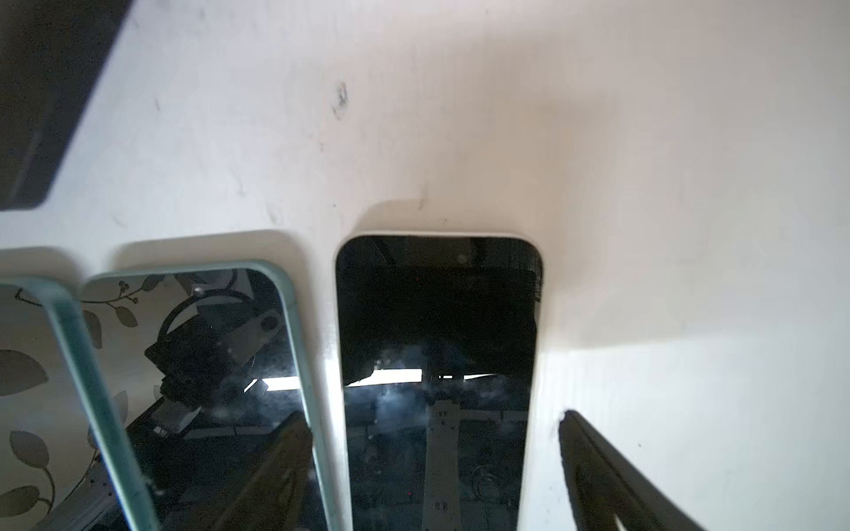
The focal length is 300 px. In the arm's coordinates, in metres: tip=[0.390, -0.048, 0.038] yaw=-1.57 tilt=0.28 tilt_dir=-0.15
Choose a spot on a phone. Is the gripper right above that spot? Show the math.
Phone: pixel (437, 322)
Going straight down, the gripper lands at: (430, 388)
Error right in the picture ≈ 0.003 m
Error up in the picture ≈ 0.026 m
Picture right, in the arm's axes = (cos(yaw), sin(yaw)) = (cos(-1.57), sin(-1.57)) = (0.001, -1.000)
Picture up, in the arm's axes = (-sin(yaw), cos(yaw)) = (1.000, 0.001)
Move = error right × picture right + error up × picture up = 0.003 × (0.001, -1.000) + 0.026 × (1.000, 0.001) = (0.026, -0.003) m
Goal = tip + move = (0.390, -0.048) + (0.026, -0.003) = (0.416, -0.051) m
Distance to move = √(0.026² + (-0.003)²) = 0.026 m
Lined up (within 0.02 m)? 0.026 ≥ 0.02, so no
